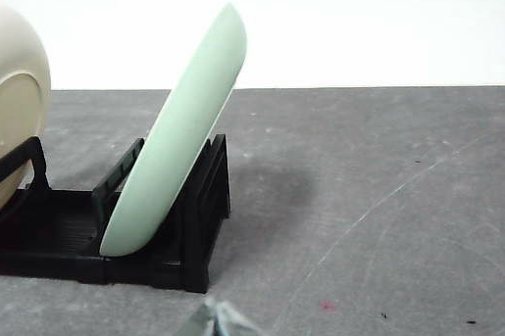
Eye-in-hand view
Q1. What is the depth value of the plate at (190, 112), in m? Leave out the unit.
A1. 0.239

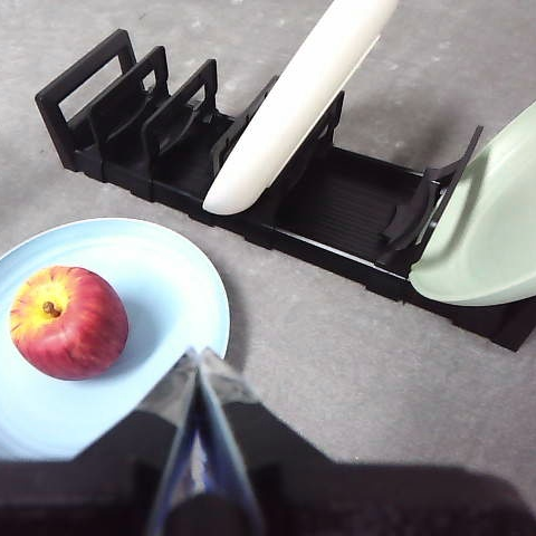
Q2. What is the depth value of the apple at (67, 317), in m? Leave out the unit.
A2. 0.295

